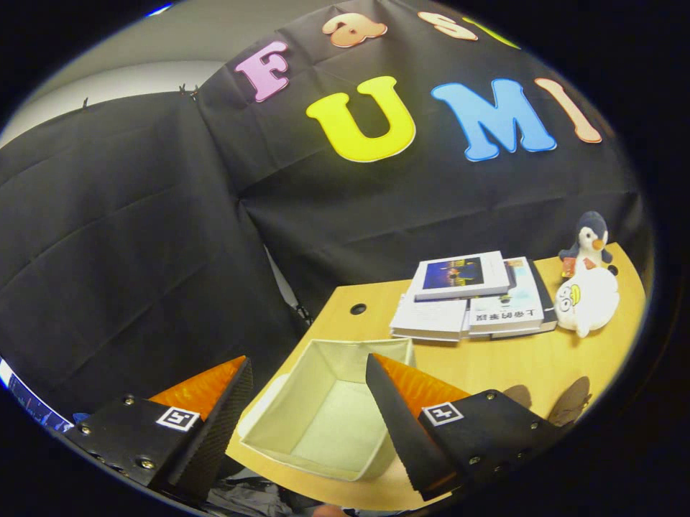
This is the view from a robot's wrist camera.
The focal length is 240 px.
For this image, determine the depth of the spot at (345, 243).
87.1cm.

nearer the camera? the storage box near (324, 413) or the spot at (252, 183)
The storage box near (324, 413).

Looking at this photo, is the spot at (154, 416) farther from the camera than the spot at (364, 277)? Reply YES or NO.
NO.

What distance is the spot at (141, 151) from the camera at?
50.7cm.

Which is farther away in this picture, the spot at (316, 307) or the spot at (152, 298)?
The spot at (316, 307).

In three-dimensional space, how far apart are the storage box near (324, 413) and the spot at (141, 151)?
105.1cm.

